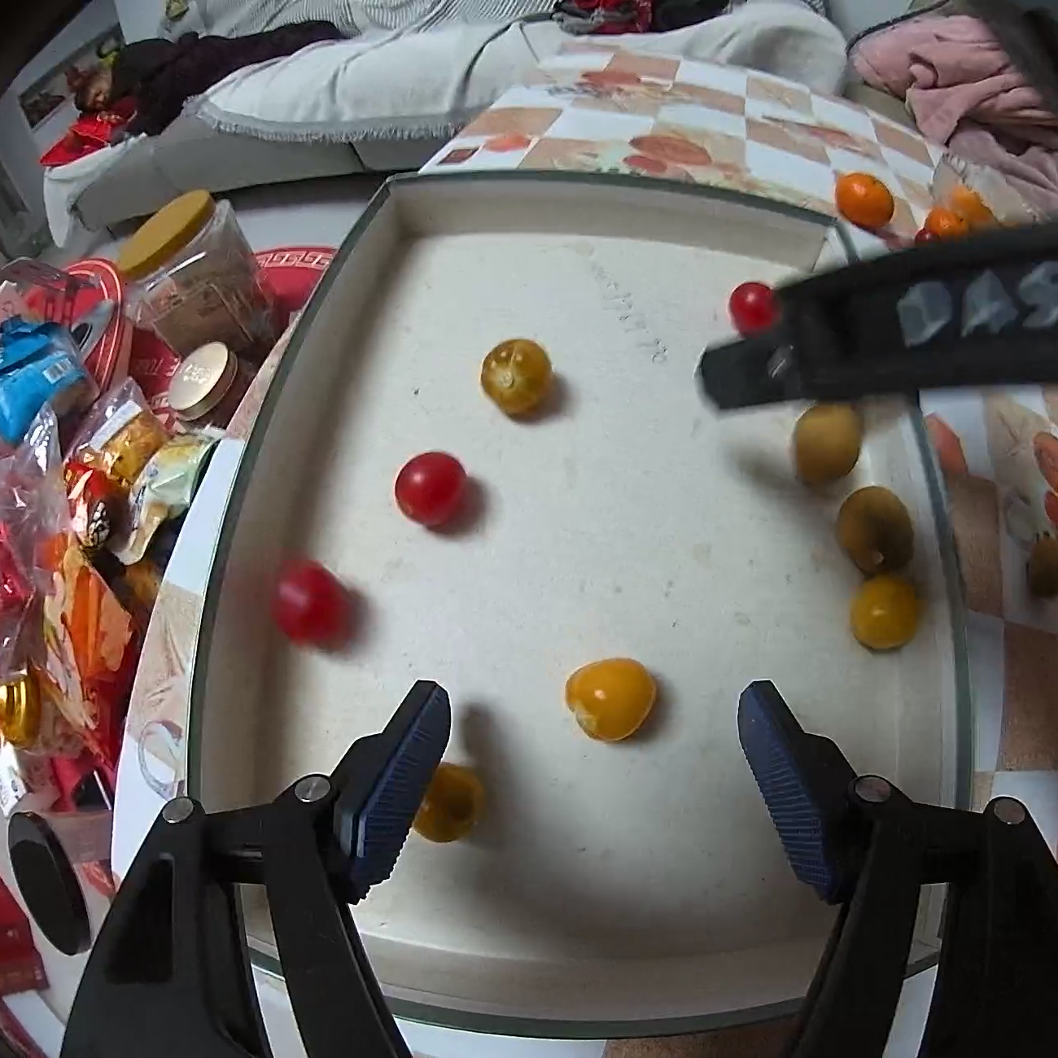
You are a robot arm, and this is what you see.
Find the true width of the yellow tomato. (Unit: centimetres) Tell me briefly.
I'd put it at 2.2 cm.

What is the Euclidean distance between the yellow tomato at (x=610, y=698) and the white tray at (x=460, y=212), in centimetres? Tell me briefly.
My estimate is 21.5 cm.

